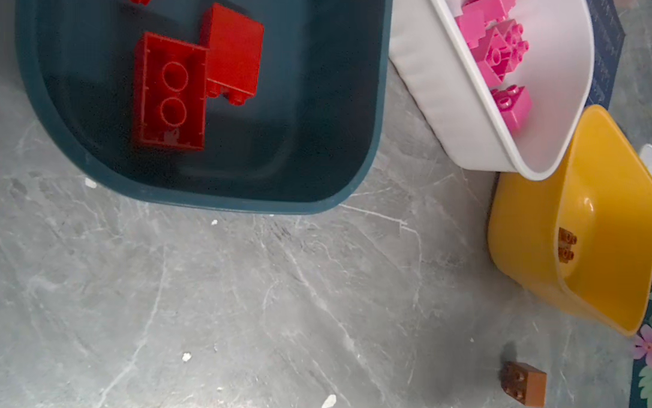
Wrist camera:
So how far away from us is the point at <619, 169> in this picture?
47.6 cm.
does the point at <416, 102> exceed 14 cm in distance from the camera
(yes/no)
Yes.
Looking from the camera, how much further away is the point at <579, 149> than the point at <214, 5>?
24.7 cm.
Using depth, how far is the point at <619, 169> from the point at <69, 183>?
52.6 cm.
For this image, determine the depth of the point at <69, 183>.
17.9 cm.
